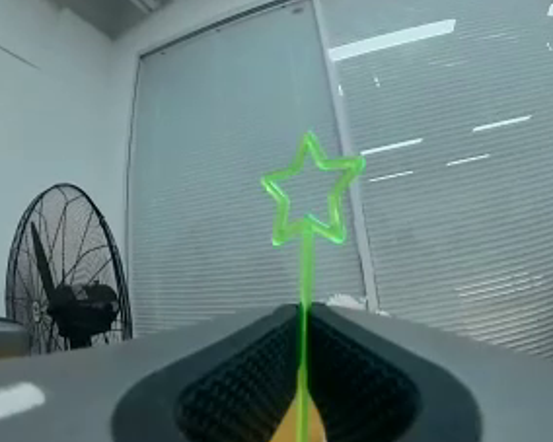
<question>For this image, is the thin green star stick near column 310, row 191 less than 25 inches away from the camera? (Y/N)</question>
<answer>N.</answer>
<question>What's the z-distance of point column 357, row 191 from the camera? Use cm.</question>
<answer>103.1 centimeters.</answer>
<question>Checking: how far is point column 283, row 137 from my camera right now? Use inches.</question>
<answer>45.9 inches.</answer>
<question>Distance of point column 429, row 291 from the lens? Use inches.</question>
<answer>36.1 inches.</answer>
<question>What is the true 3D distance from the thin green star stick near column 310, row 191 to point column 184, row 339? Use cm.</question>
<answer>104.5 centimeters.</answer>
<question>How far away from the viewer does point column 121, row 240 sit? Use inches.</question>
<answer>56.4 inches.</answer>
